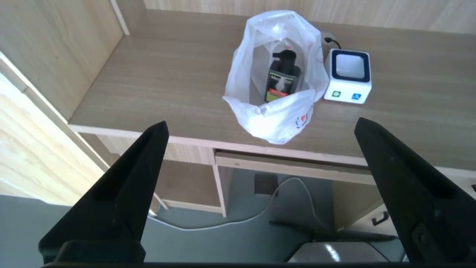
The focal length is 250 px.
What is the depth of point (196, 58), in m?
0.67
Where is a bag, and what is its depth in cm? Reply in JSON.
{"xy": [278, 30], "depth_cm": 63.4}
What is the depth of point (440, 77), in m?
0.64
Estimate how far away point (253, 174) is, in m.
1.25
